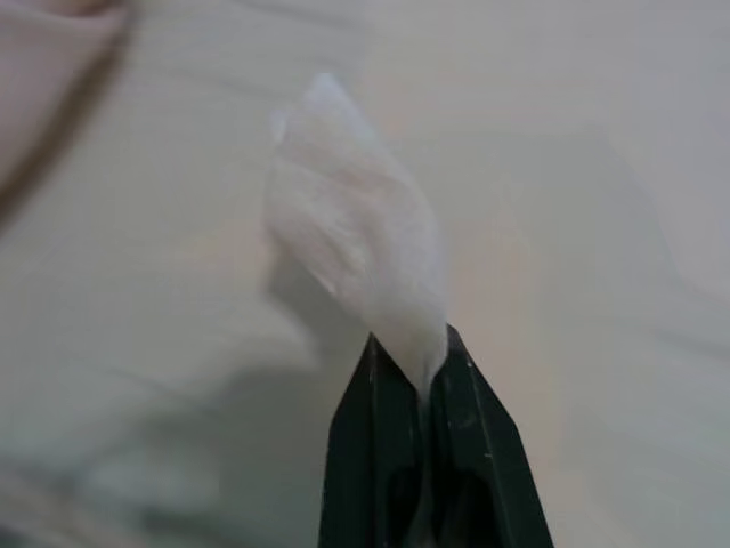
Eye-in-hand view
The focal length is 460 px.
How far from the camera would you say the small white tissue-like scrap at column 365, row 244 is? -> ~3.2 in
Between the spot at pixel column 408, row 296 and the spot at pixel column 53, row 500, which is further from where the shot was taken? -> The spot at pixel column 53, row 500
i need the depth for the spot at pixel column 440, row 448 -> ~2.7 in
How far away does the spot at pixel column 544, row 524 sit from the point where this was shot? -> ~2.4 in
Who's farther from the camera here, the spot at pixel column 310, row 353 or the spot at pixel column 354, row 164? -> The spot at pixel column 310, row 353
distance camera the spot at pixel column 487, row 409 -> ~2.8 in
